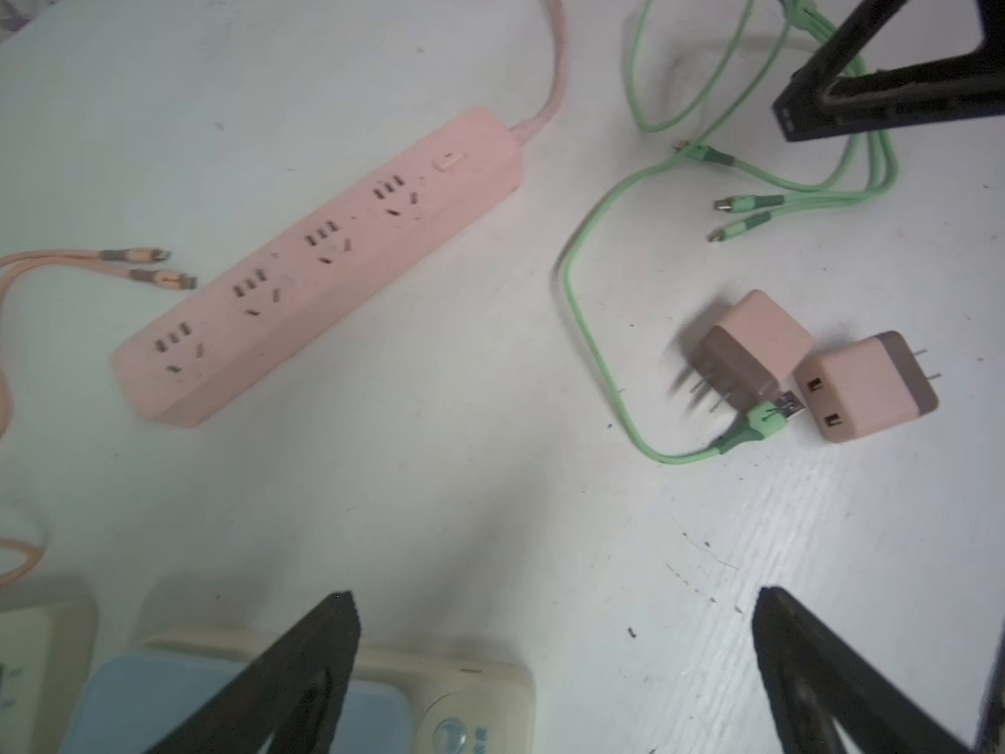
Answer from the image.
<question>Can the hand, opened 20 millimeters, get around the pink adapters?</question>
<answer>No.</answer>
